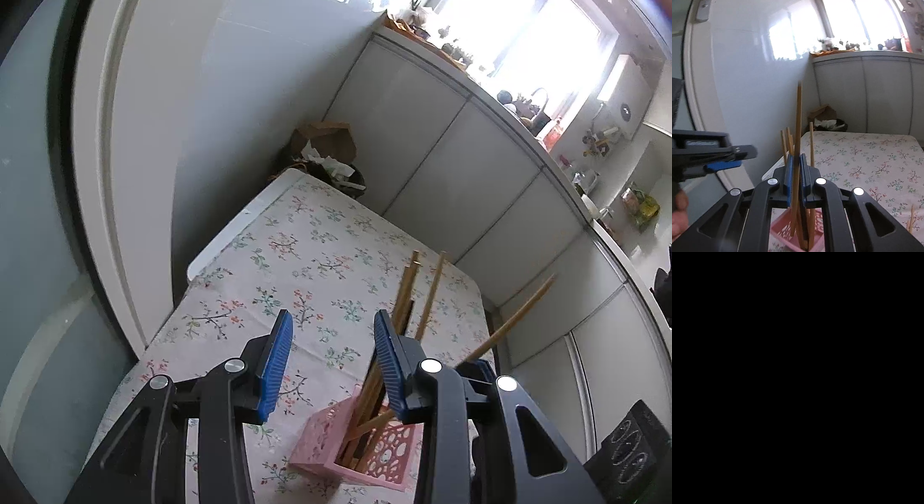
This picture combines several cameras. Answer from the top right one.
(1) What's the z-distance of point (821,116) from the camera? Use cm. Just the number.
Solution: 85.5
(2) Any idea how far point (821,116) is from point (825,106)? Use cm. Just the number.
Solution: 8.4
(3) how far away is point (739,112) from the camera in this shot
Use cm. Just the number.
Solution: 42.3
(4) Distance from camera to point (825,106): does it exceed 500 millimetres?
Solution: yes
